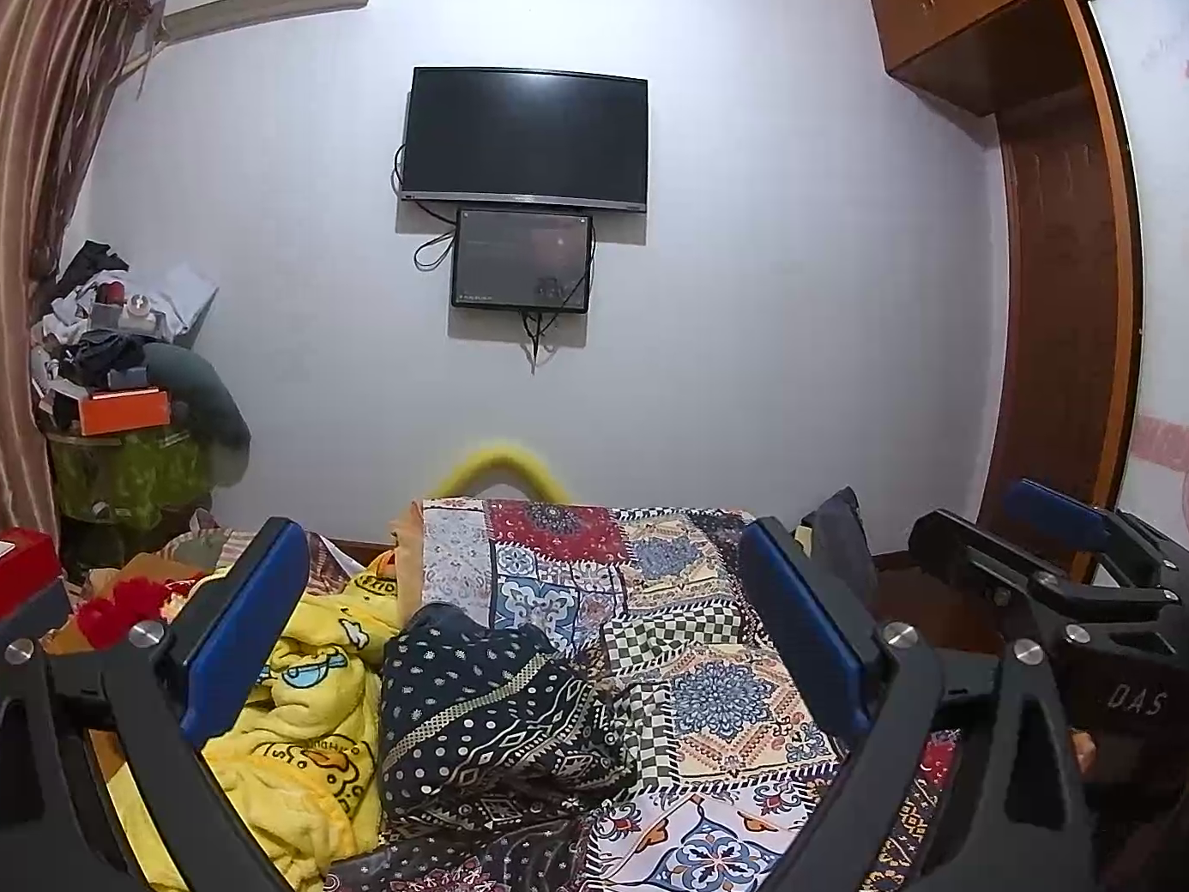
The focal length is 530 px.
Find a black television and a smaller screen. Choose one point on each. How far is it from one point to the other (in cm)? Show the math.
Black television: at (528, 138), depth ≈ 145.1 cm
Smaller screen: at (521, 260), depth ≈ 149.3 cm
Offset in the image plane ≈ 37.2 cm
Depth offset = 149.3 − 145.1 = 4.2 cm
Distance = √(offset in the image plane² + depth offset²) = √(37.2² + 4.2²) = 37.4 cm
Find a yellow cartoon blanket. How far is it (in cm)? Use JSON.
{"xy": [300, 714], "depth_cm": 40.4}
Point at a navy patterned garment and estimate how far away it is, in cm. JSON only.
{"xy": [489, 723], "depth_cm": 38.0}
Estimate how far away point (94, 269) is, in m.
1.412
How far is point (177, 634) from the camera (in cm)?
6.9
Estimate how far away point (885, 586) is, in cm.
157.9
